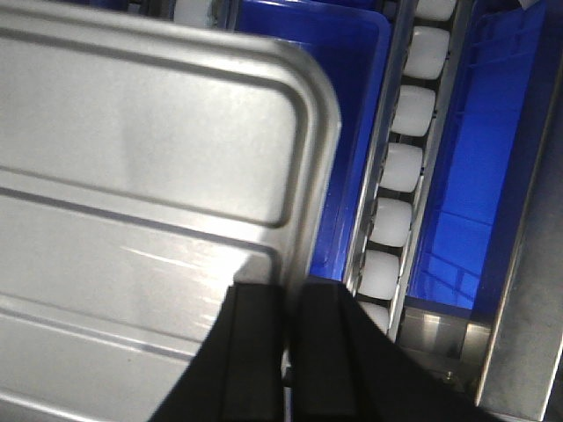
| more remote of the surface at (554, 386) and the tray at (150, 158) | The surface at (554, 386). |
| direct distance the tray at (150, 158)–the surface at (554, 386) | 24 centimeters. |
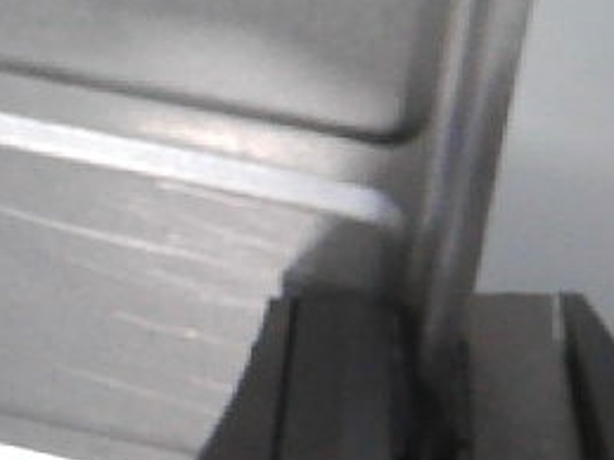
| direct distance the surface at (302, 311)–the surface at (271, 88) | 2 centimeters. |
